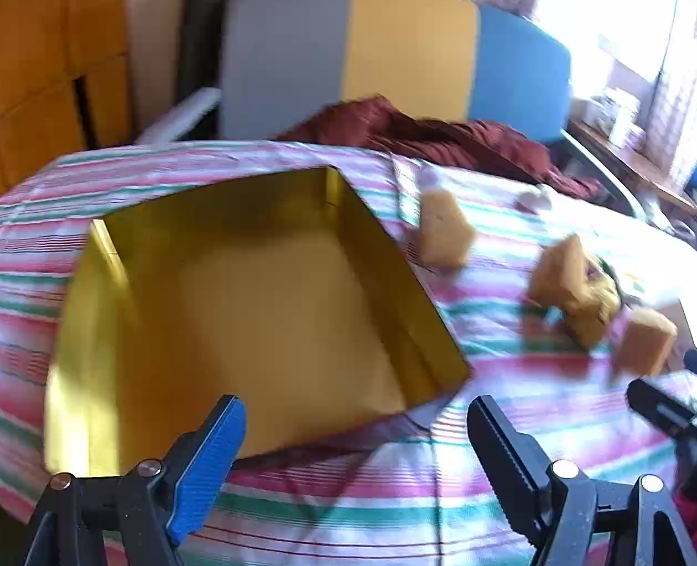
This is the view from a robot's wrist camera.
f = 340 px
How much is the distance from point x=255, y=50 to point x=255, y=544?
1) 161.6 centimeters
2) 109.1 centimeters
2
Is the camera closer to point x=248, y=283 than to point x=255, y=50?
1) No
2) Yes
2
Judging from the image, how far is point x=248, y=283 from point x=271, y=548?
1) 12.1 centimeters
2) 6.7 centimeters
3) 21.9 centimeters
3
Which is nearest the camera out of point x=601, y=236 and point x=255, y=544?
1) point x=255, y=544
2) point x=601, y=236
1
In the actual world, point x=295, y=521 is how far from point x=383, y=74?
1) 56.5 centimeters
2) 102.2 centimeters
2
